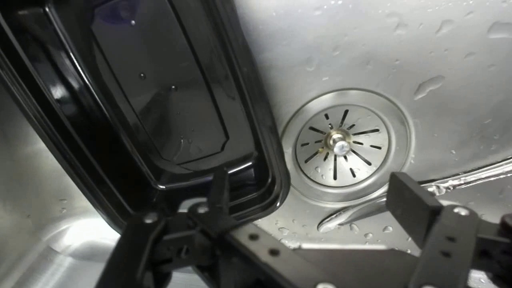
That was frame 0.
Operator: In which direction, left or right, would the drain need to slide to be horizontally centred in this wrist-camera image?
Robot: Left.
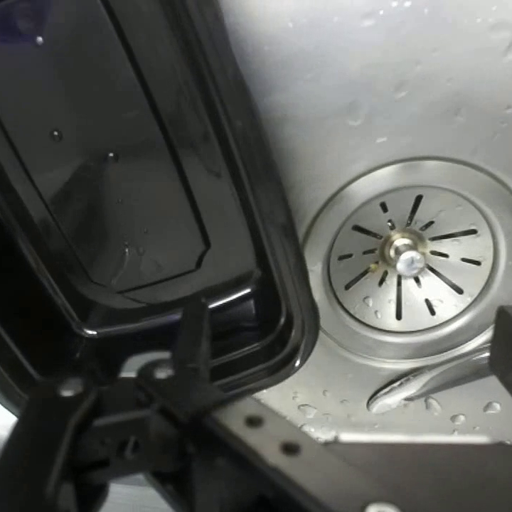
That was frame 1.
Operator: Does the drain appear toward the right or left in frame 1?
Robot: Right.
